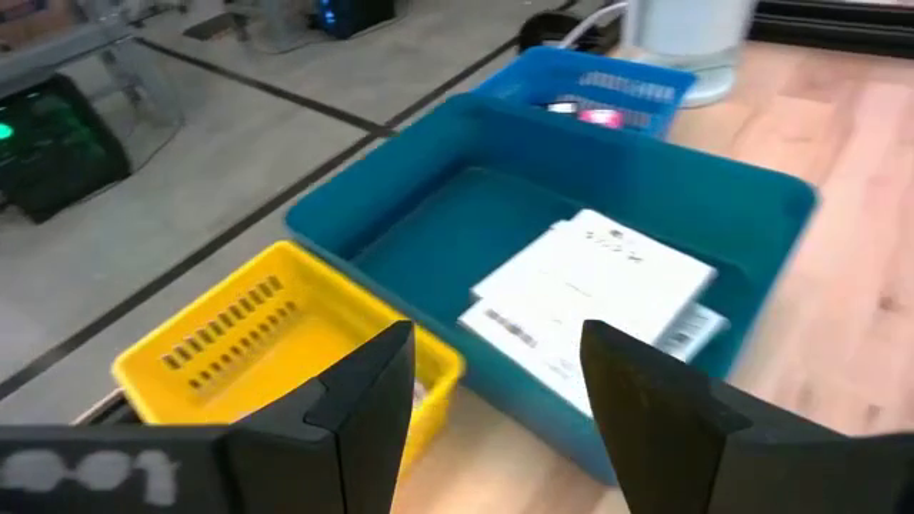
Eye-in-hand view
The yellow basket @ (287,314), compared to the teal bin @ (436,207), appears on the left side in the image.
Toward the yellow basket @ (287,314), the small blue basket @ (550,76) must move in the image in this vertical direction: down.
If the small blue basket @ (550,76) were picked up and set down at the yellow basket @ (287,314), it would have traveled across the image to the left.
In image terms, the vertical direction the yellow basket @ (287,314) must move to reach the teal bin @ (436,207) is up.
